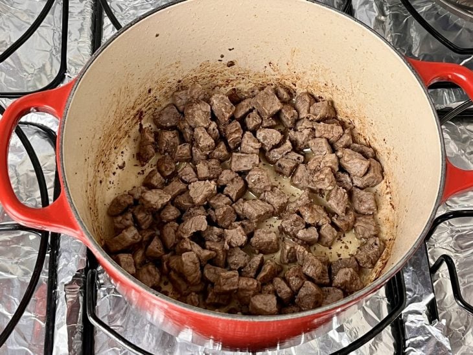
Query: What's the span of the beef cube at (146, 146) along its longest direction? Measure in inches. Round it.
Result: 1 inch
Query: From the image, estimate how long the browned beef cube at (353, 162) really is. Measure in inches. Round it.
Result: 1 inch
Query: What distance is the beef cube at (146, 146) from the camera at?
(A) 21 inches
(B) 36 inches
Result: A
